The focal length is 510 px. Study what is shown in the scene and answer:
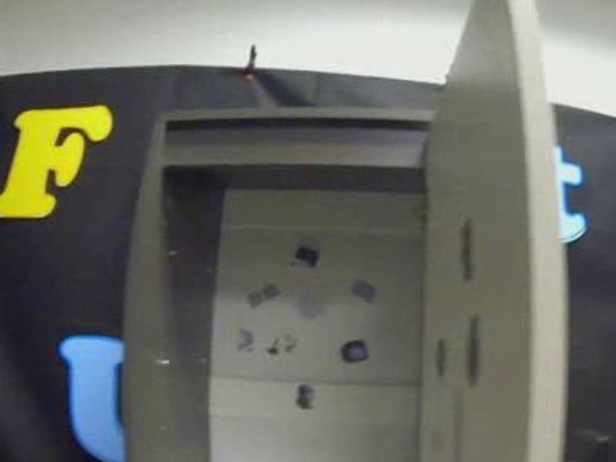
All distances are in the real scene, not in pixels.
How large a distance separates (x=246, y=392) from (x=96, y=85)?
2.922 feet

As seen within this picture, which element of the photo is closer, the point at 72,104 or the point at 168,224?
the point at 168,224

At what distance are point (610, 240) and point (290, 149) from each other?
3.499ft

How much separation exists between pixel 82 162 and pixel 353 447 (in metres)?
0.875

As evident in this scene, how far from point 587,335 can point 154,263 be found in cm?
111.5

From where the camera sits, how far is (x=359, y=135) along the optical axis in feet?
2.122

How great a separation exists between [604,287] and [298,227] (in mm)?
904

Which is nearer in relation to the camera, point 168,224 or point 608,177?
point 168,224

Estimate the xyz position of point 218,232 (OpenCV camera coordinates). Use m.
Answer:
(-0.156, 0.000, 0.885)

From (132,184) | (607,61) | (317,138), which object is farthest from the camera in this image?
(607,61)

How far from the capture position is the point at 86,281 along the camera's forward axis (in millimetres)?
984

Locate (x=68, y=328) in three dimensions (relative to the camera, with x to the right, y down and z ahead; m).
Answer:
(-0.500, 0.206, 0.958)

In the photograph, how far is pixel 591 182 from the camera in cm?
131.6

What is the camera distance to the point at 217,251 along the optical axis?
2.896 feet

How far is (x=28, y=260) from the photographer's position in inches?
39.71

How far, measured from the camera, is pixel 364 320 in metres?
0.831

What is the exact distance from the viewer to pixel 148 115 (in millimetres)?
1094

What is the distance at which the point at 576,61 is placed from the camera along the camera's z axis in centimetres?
152.8

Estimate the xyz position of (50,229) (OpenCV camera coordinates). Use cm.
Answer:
(-56.3, -2.2, 102.5)

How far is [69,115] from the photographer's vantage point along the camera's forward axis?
1113 millimetres

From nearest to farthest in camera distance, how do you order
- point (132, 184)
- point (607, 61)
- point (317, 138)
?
1. point (317, 138)
2. point (132, 184)
3. point (607, 61)

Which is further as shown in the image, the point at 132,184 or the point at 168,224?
the point at 132,184

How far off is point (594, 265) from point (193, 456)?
1.148 meters
